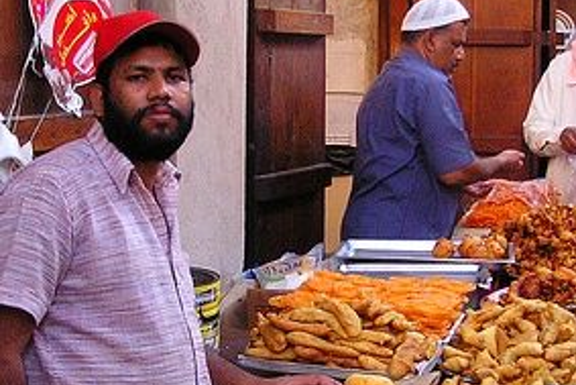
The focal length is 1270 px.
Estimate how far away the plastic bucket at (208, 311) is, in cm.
382.2
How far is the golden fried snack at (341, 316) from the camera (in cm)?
368.6
